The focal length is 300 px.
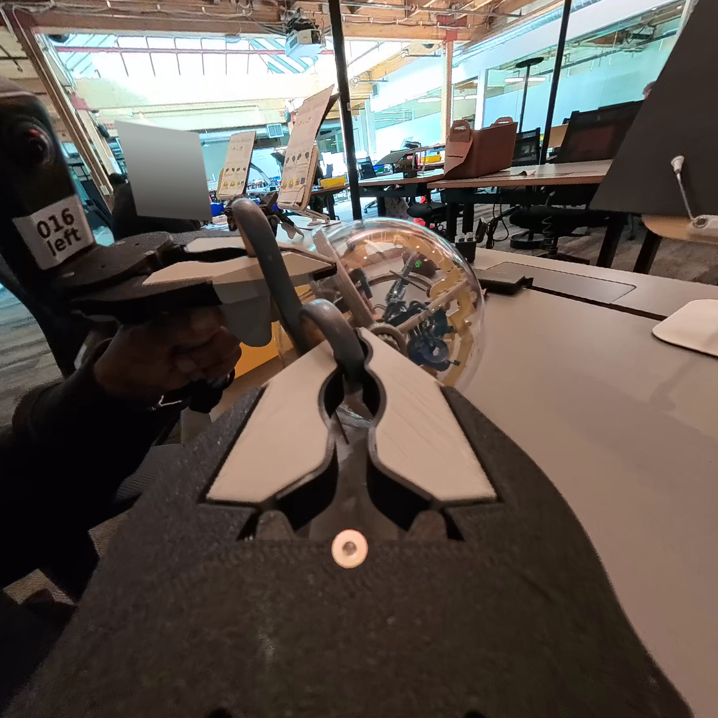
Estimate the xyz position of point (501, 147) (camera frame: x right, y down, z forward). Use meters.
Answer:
(0.994, -1.471, 2.099)

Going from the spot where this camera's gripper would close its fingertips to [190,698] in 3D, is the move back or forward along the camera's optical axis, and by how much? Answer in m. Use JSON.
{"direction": "back", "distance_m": 0.115}

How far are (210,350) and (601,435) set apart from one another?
348mm

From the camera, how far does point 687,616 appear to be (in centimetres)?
17.3

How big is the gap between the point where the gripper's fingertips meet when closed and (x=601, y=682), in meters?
0.131

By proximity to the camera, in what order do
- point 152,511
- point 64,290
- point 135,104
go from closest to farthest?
point 152,511, point 64,290, point 135,104

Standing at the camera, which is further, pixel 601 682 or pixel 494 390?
pixel 494 390

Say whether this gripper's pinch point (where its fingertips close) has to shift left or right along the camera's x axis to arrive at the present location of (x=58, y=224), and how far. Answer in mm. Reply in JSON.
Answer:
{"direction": "left", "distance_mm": 170}

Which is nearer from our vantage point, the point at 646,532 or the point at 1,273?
the point at 646,532

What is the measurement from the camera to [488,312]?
0.513 meters

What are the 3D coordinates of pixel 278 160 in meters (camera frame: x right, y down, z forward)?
(-1.229, -3.041, 4.617)

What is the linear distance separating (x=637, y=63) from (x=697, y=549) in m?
6.979

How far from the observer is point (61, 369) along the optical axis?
0.919 meters

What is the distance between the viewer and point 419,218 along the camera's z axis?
3224 millimetres

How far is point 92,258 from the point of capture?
0.186 meters

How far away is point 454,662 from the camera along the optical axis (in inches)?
1.59

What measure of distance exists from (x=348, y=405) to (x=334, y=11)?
5.988 feet

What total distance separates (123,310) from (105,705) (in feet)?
0.538

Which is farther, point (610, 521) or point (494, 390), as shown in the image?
point (494, 390)

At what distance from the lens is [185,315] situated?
18.6 centimetres

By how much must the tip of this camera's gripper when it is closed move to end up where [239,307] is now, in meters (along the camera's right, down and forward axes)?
(-0.072, -0.017, 0.028)

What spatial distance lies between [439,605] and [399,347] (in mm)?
133

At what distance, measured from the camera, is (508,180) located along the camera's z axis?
1.709 meters

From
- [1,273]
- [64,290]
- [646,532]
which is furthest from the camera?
[1,273]

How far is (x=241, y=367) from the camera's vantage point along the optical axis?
0.438 meters

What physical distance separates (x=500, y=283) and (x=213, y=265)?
20.83 inches

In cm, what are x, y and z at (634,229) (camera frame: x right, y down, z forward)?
(266.4, -125.9, 291.7)
